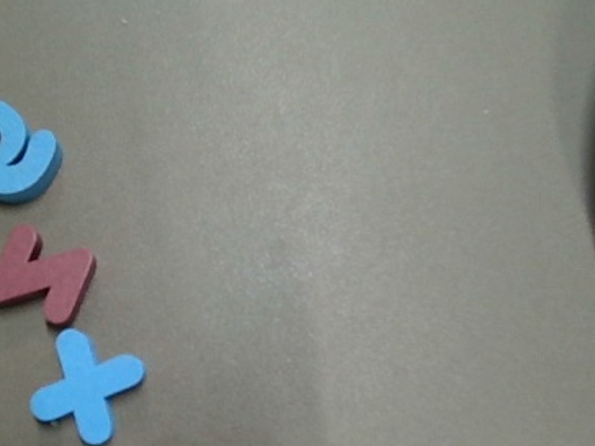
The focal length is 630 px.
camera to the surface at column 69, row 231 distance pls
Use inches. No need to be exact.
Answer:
~7 inches
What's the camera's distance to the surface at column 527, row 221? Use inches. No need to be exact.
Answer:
~7 inches
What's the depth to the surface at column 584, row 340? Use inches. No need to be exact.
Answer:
~7 inches
